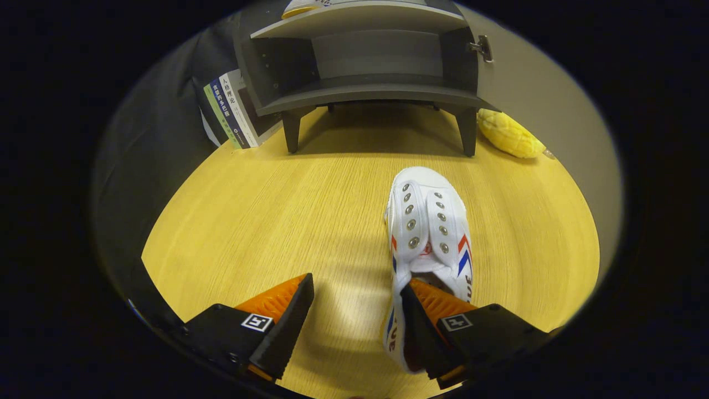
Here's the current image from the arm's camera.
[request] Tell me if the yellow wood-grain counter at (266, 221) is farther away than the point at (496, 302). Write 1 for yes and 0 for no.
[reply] 1
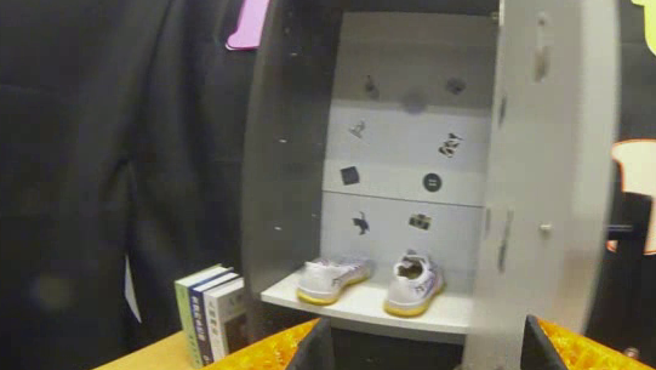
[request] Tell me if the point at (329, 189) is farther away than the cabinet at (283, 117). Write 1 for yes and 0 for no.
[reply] 1
